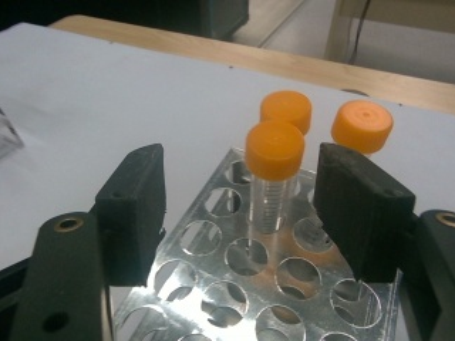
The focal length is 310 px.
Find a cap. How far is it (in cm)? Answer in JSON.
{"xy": [285, 104], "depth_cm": 12.4}
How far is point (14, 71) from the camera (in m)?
0.415
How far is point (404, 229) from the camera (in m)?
0.073
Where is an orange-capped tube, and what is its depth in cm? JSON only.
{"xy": [275, 138], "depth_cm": 10.9}
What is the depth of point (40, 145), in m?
0.309
